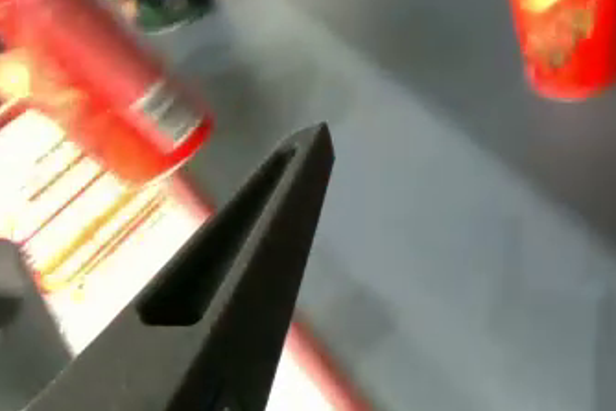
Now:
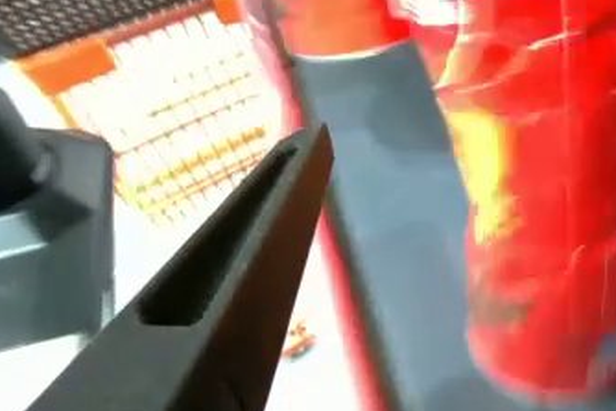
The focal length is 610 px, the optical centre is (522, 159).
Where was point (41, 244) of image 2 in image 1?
out of view
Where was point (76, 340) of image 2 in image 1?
hidden
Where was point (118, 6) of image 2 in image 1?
out of view
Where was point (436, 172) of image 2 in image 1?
hidden
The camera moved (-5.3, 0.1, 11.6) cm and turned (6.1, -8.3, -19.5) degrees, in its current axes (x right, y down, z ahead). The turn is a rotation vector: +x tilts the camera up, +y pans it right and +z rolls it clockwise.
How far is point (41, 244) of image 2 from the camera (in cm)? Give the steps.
Same point in image 1: out of view, so can't triangulate
Depth: about 41.8 cm
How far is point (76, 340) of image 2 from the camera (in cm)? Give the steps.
Same point in image 1: hidden, so can't triangulate
Depth: about 37.7 cm
